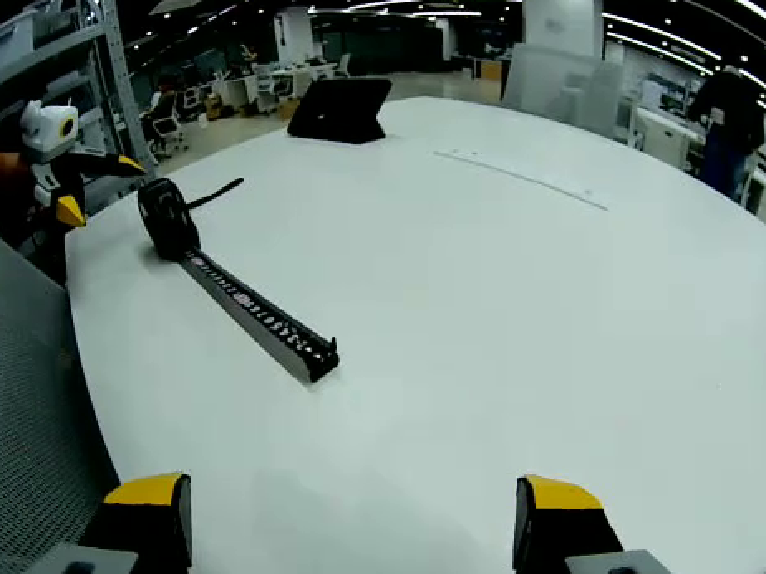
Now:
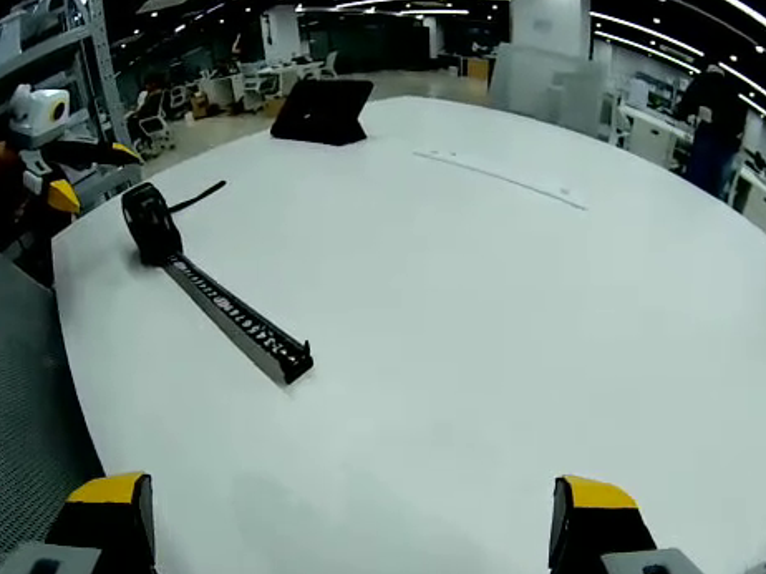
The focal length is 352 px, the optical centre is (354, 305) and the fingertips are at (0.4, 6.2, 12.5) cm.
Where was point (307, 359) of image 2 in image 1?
[333, 357]
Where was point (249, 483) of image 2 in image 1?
[271, 483]
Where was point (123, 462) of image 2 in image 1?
[138, 460]
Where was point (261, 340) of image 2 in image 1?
[284, 337]
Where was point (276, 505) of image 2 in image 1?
[299, 506]
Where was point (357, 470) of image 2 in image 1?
[383, 470]
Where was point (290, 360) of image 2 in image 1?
[316, 358]
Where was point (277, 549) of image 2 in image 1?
[300, 552]
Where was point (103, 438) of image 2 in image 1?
[116, 436]
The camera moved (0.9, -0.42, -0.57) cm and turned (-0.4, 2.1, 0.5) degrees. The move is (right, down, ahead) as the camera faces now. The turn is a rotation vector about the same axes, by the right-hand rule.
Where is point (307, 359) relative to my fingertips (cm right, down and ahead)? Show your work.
Match in image 1: (333, 357)
Lens distortion: small
Without the rotation = (333, 357) rotated by (0.4, -2.1, -0.5) degrees = (320, 355)
Shift in x = 320 - 307 = 13 px
Pixels from centre = 320 - 354 = -34 px
Depth = (focal length * move right - pixels from centre * move ahead) / shift = (352 * 0.9 - (-34) * (-0.57)) / 13 = (316.8 - 19.38) / 13 = 297.42 / 13 = 22.9 cm
Right of the camera = (x - centre x) * depth / focal length = (307 - 354) * 22.9 / 352 = -3.1 cm
Down from the camera = (y - centre y) * depth / focal length = (359 - 305) * 22.9 / 352 = 3.5 cm
Offset = (right, down, depth) - fingertips = (-3.1, 3.5, 22.9) - (0.4, 6.2, 12.5) = (-3.5, -2.7, 10.4) cm
Between the fingers? no
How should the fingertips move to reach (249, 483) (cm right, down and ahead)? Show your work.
Match in image 1: (271, 483)
Lens distortion: too large to triangulate
Depth ≈ 17.8 cm
Right of the camera ≈ -6.0 cm
Down from the camera ≈ 10.3 cm
Offset = (right, down, depth) - fingertips = (-6.0, 10.3, 17.8) - (0.4, 6.2, 12.5) = (-6.4, 4.1, 5.3) cm
Between the fingers? no
